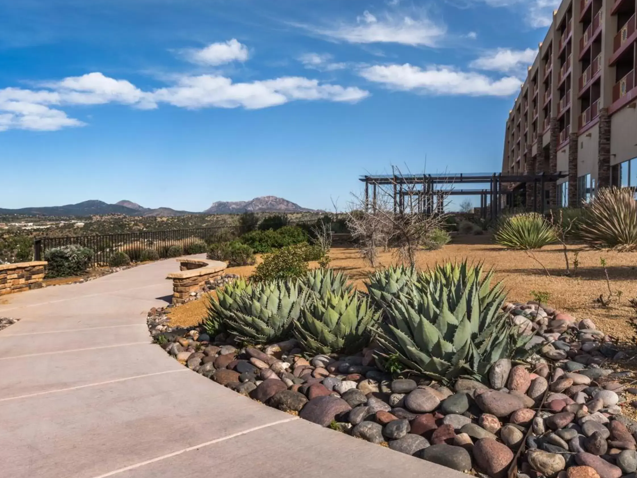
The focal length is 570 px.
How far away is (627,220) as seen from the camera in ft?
45.4

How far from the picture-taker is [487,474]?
3.68 metres

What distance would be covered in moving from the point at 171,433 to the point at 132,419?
0.53 meters

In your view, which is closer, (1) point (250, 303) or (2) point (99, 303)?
(1) point (250, 303)

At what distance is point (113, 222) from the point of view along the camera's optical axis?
180 ft

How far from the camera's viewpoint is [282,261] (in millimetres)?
11722

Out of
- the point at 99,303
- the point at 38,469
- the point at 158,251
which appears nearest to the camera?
the point at 38,469

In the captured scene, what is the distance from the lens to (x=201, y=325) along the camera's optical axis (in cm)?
860

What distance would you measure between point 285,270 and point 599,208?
8498mm

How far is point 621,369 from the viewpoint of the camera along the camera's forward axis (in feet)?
17.6

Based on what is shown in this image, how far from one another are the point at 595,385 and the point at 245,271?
12.4 meters

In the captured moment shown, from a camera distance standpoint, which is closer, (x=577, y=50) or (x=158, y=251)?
(x=158, y=251)

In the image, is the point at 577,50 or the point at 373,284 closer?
the point at 373,284

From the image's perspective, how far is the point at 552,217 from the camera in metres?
14.6

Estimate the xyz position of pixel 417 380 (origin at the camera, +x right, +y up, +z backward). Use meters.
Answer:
(0.91, -1.30, -5.27)

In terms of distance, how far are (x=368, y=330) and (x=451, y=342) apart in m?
1.55

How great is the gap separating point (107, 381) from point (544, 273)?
28.6ft

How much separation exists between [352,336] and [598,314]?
345cm

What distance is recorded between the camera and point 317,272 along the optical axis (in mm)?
9170

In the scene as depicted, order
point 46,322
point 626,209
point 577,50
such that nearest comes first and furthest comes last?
point 46,322, point 626,209, point 577,50

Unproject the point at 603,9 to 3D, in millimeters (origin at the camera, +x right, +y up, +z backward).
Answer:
(14610, 11758, -28989)

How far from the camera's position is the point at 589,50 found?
33.6 metres

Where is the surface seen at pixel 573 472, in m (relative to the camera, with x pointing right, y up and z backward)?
(1.55, -1.42, -3.51)
